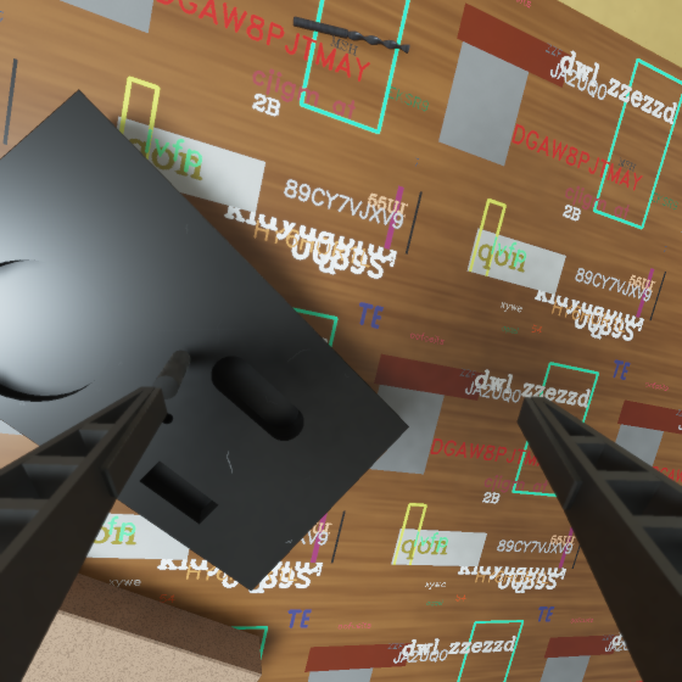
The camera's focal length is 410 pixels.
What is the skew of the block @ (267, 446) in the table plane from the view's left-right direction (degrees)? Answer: roughly 47 degrees
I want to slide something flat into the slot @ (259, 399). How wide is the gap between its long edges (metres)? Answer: roughly 0.016 m
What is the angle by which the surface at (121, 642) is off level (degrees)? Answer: roughly 0 degrees
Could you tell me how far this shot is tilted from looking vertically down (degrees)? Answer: roughly 18 degrees
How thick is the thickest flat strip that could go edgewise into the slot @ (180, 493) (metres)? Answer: roughly 0.011 m
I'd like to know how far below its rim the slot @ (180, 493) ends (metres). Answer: roughly 0.010 m
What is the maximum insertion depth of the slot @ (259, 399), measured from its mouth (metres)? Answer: roughly 0.015 m
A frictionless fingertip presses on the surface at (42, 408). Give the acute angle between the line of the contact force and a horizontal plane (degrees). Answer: roughly 88 degrees
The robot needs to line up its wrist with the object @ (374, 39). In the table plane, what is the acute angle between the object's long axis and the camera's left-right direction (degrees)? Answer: roughly 4 degrees
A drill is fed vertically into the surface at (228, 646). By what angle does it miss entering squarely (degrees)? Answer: roughly 90 degrees
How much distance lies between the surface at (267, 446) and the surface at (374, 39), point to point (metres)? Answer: roughly 0.189 m
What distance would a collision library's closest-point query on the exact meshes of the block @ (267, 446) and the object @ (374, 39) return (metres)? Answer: roughly 0.087 m
